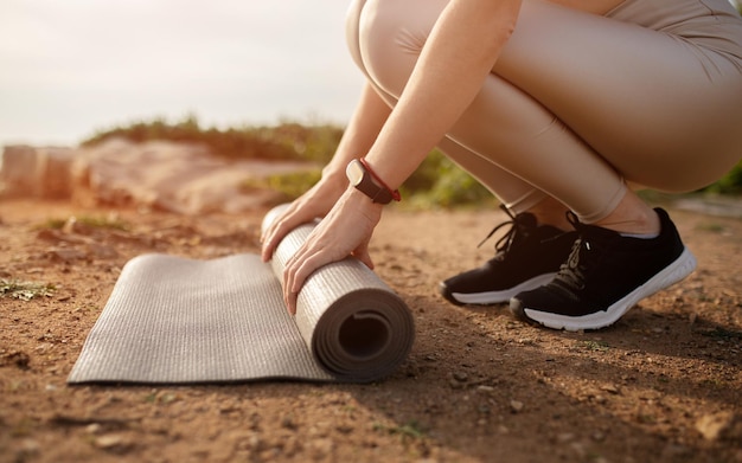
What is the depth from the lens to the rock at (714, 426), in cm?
141.3
